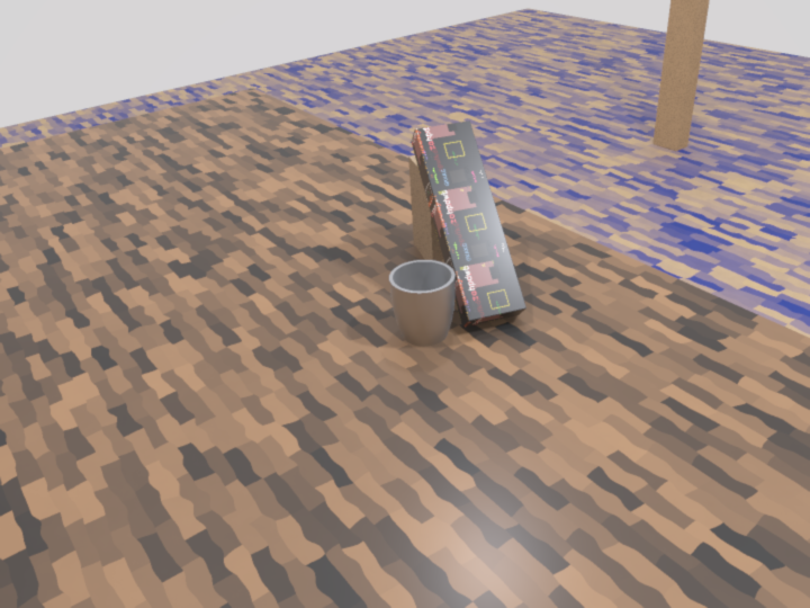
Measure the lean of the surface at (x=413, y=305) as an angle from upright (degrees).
approximately 2 deg
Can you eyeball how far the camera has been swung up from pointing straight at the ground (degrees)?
approximately 58 deg
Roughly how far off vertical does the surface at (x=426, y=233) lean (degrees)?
approximately 0 deg
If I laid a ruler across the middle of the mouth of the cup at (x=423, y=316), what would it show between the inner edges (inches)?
approximately 2.1 inches
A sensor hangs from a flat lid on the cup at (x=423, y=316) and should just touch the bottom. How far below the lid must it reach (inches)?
approximately 2.4 inches
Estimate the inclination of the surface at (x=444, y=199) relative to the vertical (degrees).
approximately 47 deg
